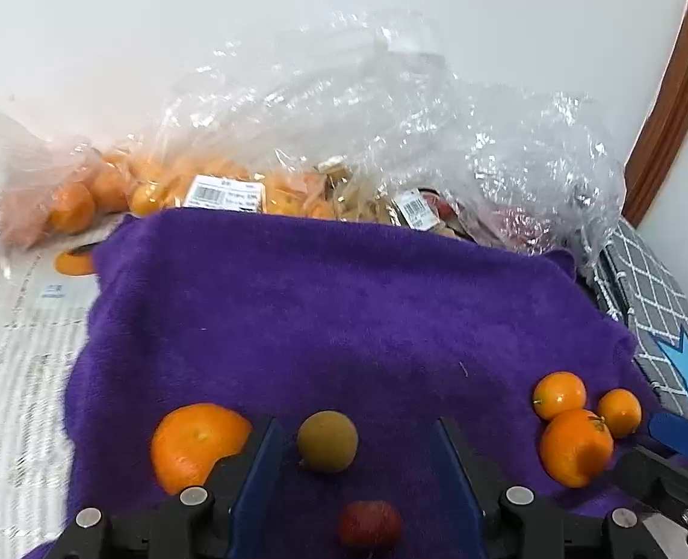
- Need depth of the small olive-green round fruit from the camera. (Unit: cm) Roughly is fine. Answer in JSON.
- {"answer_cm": 13}
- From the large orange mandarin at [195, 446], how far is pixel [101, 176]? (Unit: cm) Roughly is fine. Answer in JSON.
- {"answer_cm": 26}
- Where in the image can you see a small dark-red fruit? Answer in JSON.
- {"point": [369, 524]}
